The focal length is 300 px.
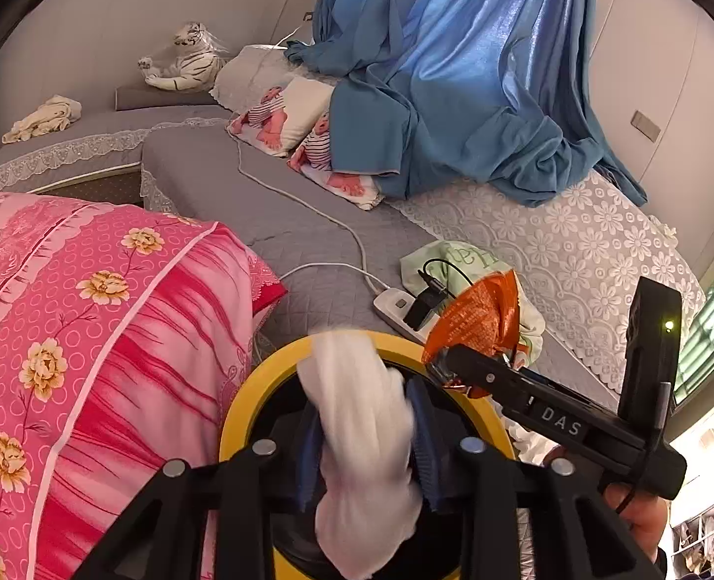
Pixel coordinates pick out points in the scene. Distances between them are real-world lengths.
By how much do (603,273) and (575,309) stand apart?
135mm

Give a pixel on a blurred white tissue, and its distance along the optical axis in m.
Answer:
(362, 424), 0.083 m

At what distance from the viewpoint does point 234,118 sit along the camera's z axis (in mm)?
1344

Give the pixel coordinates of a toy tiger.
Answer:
(184, 58)

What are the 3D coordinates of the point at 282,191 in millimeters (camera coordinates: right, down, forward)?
(-196, -263, 762)

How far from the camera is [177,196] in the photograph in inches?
26.66

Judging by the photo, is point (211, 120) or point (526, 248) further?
point (211, 120)

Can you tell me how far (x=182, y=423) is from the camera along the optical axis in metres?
0.19

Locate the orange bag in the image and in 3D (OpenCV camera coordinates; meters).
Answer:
[476,315], at (0.072, 0.015, 0.173)

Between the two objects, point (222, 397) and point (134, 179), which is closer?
point (222, 397)

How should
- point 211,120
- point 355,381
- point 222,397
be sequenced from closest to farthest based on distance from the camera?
point 355,381
point 222,397
point 211,120

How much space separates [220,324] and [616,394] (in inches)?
40.04

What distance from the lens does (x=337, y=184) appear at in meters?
0.88

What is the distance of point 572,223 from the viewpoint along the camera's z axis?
2.223ft

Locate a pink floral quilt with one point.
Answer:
(95,350)

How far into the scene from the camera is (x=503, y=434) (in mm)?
265

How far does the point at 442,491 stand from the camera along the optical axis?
0.191ft

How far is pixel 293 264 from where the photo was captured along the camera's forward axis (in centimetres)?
54.2

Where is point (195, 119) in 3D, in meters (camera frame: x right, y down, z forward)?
(-0.770, -0.825, 1.136)

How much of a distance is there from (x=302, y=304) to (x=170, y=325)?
264mm

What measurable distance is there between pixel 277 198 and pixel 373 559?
76.9 cm
